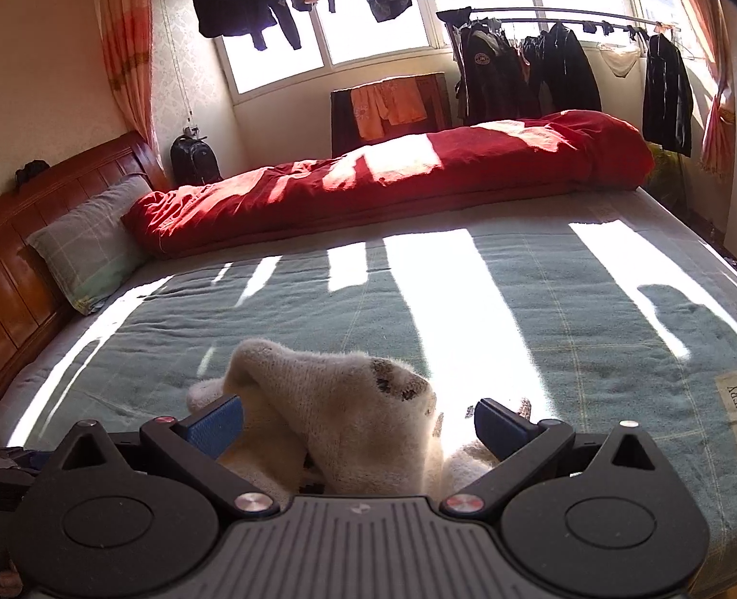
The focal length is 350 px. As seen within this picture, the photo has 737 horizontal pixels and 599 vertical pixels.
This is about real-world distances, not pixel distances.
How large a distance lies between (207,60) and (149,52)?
977 mm

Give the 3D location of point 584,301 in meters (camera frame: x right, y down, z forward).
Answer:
(0.328, -0.001, 0.477)

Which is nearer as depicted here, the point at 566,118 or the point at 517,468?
the point at 517,468

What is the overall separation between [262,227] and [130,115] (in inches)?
45.71

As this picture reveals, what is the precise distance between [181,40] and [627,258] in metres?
2.679

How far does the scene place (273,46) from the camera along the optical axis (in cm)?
209.7

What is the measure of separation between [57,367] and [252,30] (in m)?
2.043

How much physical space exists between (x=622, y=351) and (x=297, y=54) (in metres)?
2.684

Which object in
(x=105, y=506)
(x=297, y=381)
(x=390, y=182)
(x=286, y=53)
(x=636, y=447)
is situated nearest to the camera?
(x=105, y=506)

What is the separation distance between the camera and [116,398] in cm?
52.0

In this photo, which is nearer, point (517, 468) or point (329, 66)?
point (517, 468)

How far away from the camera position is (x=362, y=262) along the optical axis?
74.9 centimetres

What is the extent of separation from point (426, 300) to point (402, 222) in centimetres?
35.4

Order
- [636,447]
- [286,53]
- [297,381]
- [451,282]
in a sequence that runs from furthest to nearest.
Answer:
[286,53] > [451,282] > [297,381] > [636,447]

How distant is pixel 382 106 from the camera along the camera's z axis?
1707 mm

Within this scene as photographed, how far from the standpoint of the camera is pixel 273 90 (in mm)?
2285

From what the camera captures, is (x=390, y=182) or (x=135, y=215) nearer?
(x=390, y=182)

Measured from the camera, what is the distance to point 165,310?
0.789 meters

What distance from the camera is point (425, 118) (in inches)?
67.85

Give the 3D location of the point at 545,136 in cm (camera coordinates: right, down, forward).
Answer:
(48.7, -45.2, 82.9)

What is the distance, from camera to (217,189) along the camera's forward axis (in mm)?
1314

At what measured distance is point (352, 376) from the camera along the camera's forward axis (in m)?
0.232

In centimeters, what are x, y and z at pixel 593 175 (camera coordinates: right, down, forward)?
(59.6, -33.4, 77.8)
